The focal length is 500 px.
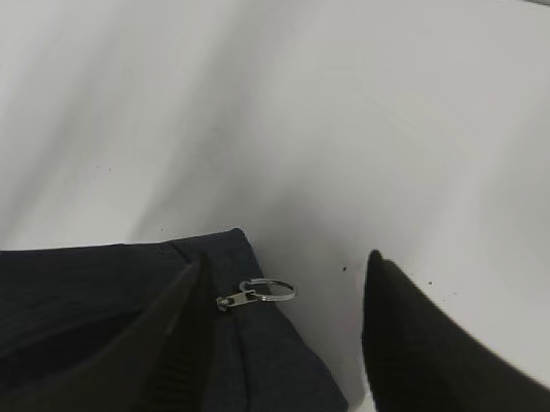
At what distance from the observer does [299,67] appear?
0.35m

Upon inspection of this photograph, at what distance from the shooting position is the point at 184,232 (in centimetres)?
38.2

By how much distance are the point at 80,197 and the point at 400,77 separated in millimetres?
298

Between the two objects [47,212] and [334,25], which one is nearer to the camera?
[334,25]

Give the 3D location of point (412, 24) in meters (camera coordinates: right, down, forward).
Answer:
(0.087, -0.114, 0.312)

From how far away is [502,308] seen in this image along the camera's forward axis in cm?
25.4

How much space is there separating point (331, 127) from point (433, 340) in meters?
0.26

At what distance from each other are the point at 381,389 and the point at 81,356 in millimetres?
118

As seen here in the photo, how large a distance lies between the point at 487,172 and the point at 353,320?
113mm

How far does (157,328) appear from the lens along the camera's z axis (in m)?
0.09

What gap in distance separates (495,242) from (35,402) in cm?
24.2

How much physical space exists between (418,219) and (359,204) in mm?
38

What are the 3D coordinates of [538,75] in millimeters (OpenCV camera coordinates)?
(141, -70, 266)

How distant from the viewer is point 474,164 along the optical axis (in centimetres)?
27.5

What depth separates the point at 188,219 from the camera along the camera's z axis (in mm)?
382

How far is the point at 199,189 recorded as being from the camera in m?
0.38

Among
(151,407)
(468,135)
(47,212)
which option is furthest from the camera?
(47,212)

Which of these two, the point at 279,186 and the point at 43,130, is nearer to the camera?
the point at 279,186

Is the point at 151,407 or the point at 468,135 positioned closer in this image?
the point at 151,407

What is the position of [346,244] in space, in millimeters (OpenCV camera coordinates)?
(44, 23, 307)

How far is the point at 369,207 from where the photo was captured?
30.4 centimetres

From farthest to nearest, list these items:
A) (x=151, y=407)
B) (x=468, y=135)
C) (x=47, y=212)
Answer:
1. (x=47, y=212)
2. (x=468, y=135)
3. (x=151, y=407)

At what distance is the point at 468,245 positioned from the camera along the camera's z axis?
0.27 metres
